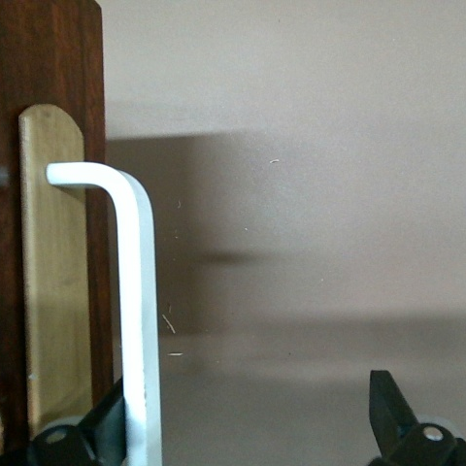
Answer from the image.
(1) Check whether the handle lies right of the TCP. Reply YES or NO.
Solution: NO
(2) Given the wrist camera frame, should the end effector be moved up or down to point directly at the handle? Answer in a sentence.
Solution: To aim directly at the handle, the end effector must shift, in its own camera frame, up.
